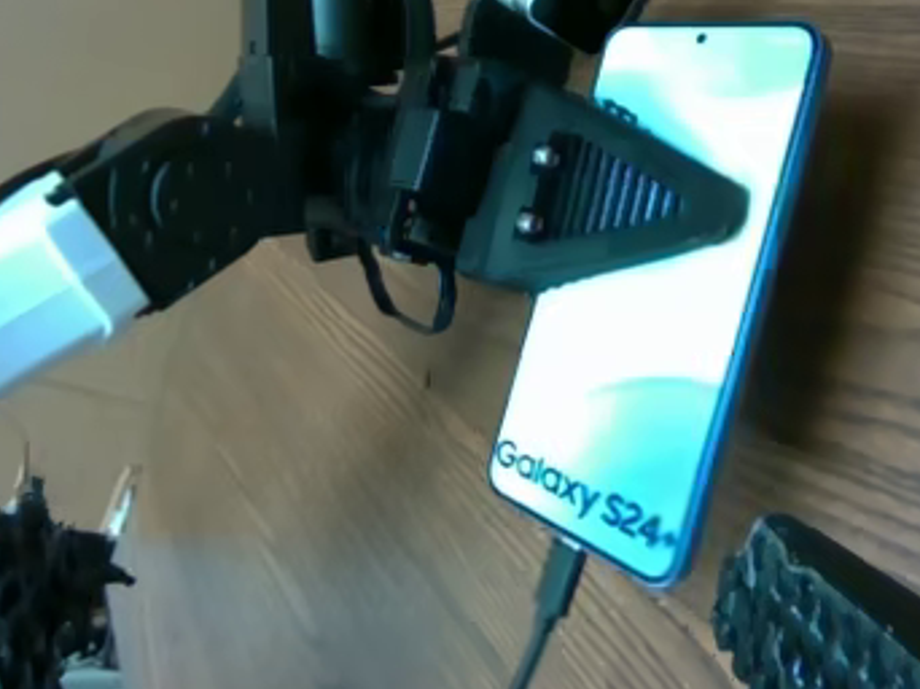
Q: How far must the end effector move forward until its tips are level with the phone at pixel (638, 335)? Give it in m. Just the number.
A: 0.14
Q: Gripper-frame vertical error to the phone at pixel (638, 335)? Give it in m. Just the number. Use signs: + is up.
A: -0.06
